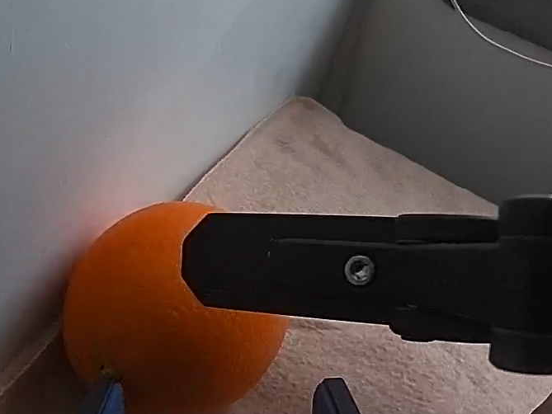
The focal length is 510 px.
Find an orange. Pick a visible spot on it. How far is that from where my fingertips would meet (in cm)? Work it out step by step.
Where the fingertips would meet: at (219, 393), depth ≈ 13.1 cm
Orange: at (181, 358), depth ≈ 13.3 cm
Forward = object depth - fingertip depth = 13.3 - 13.1 = 0.2 cm
Right of the fingertips ≈ -1.0 cm
Down from the fingertips ≈ -0.9 cm
Distance = sqrt(forward^2 + right^2 + down^2) = sqrt(0.2^2 + (-1.0)^2 + (-0.9)^2) = 1.4 cm
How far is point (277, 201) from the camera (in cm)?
26.0
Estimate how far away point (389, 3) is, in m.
0.423
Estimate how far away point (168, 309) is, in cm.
13.2
